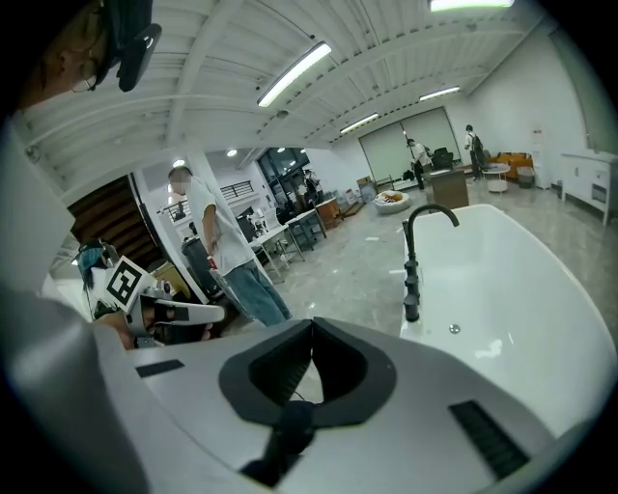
Q: From where the camera is, is the bathtub faucet the more distant one compared to the surface at (281, 184)?
A: no
Q: Depth reading at the surface at (203, 134), in meters? Just the number.
A: 1.71
Q: For the log: distance between the surface at (379, 226) and the surface at (298, 310), in meters? Just the number.
A: 2.19
